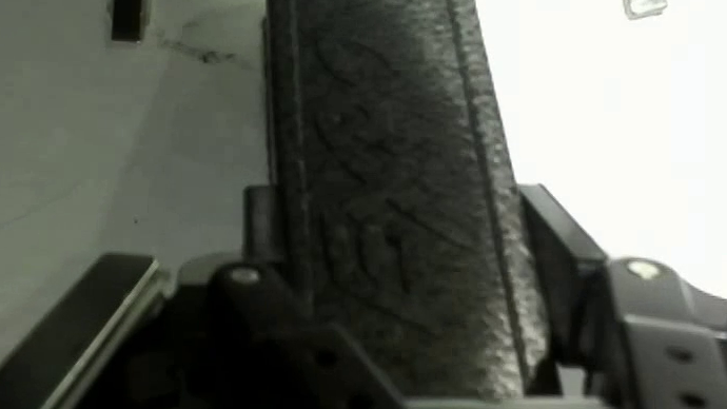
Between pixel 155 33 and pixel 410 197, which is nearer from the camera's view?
pixel 410 197

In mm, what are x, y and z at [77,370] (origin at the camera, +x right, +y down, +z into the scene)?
(-36, 21, 96)

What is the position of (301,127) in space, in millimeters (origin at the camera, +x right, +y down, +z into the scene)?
(-13, -16, 162)

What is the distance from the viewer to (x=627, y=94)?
0.217m

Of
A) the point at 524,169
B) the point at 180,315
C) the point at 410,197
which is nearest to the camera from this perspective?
the point at 180,315

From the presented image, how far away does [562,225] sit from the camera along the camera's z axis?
15.3cm

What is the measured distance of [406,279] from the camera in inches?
5.86

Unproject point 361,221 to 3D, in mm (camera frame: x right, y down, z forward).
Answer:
(-1, 3, 154)

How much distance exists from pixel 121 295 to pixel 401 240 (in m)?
0.060

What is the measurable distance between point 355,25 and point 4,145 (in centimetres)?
13.1

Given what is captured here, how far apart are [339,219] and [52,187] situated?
0.410ft

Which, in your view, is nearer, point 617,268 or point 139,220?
point 617,268

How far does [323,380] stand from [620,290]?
0.057 m

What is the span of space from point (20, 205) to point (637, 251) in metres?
0.184

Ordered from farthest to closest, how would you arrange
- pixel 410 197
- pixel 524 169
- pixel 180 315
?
pixel 524 169, pixel 410 197, pixel 180 315

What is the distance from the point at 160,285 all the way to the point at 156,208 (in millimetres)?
120

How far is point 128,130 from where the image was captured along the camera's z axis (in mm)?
231

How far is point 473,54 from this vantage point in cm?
17.4

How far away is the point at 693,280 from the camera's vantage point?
0.220 m

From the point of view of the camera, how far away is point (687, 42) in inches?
8.47

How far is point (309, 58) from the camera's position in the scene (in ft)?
0.556

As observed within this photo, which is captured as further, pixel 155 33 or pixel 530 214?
pixel 155 33

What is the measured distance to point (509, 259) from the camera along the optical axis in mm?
153
